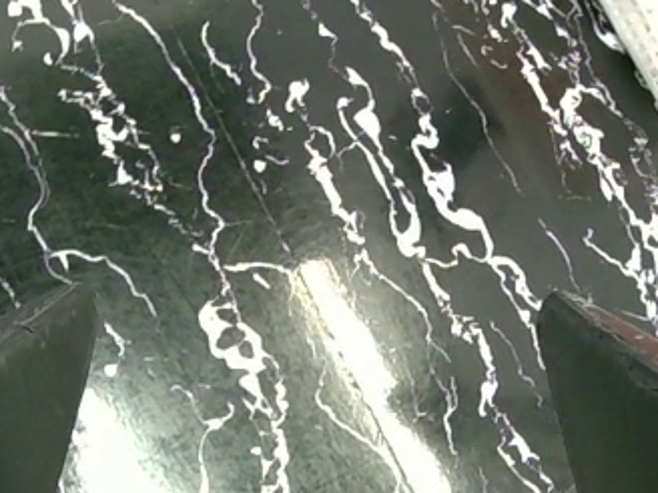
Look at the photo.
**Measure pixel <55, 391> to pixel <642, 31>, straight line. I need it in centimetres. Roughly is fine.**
55 centimetres

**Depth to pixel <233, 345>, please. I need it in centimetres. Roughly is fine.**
40 centimetres

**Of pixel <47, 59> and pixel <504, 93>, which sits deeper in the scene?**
pixel <504, 93>

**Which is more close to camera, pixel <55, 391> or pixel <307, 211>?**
pixel <55, 391>

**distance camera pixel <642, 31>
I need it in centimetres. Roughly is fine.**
57 centimetres

